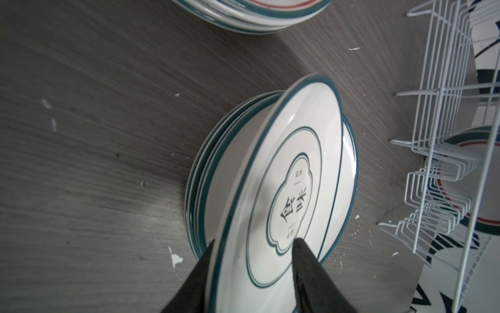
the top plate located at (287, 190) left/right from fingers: 23 millimetres right
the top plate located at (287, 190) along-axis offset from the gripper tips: 36 millimetres
